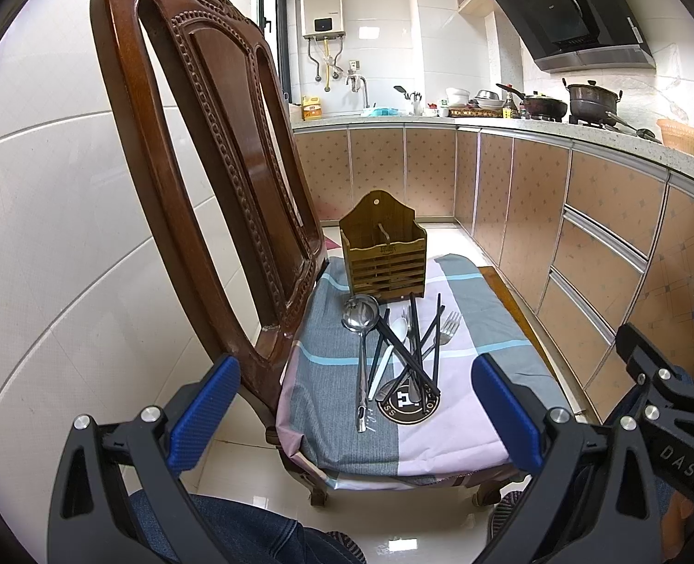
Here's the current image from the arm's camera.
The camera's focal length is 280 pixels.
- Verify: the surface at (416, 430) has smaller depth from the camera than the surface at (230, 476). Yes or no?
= Yes.
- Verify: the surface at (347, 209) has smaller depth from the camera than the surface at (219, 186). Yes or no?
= No.
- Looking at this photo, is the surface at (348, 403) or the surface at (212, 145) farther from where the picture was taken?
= surface at (348, 403)
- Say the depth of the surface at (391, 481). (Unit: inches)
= 10.6
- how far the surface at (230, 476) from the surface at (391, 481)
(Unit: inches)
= 25.3
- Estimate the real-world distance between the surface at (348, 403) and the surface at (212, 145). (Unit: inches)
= 13.6
